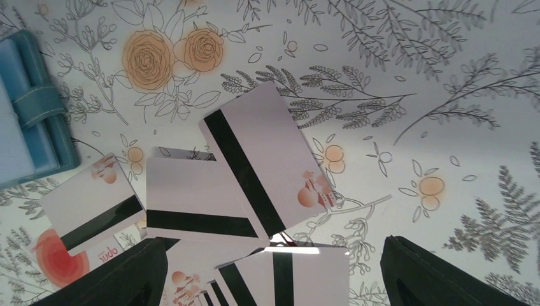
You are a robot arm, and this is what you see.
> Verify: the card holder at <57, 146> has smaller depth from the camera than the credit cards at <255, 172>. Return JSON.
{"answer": false}
